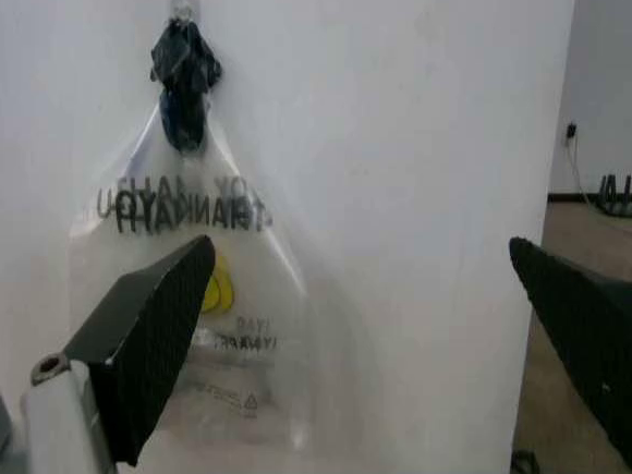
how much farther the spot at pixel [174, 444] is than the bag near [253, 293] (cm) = 11
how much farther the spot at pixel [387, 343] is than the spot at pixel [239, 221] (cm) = 9
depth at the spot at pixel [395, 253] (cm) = 53
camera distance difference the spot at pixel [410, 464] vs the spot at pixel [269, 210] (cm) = 9
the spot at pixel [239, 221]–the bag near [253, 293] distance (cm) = 8
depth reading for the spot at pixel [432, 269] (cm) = 53
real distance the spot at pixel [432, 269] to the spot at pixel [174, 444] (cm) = 47
